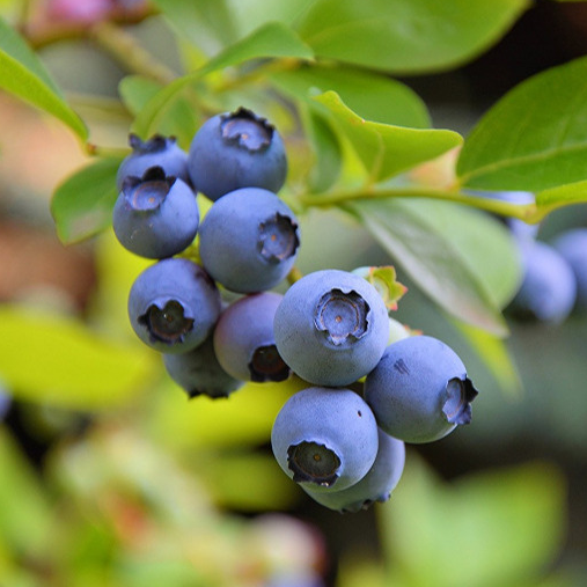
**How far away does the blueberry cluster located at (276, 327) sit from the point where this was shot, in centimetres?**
about 16.6 cm

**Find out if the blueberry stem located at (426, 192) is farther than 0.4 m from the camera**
no

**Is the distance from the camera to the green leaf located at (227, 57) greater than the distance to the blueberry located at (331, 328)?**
yes

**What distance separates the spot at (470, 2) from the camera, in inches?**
about 9.1 in

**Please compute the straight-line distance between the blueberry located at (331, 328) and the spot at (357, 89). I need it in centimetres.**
about 7.1 cm

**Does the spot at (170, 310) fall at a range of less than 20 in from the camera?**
yes

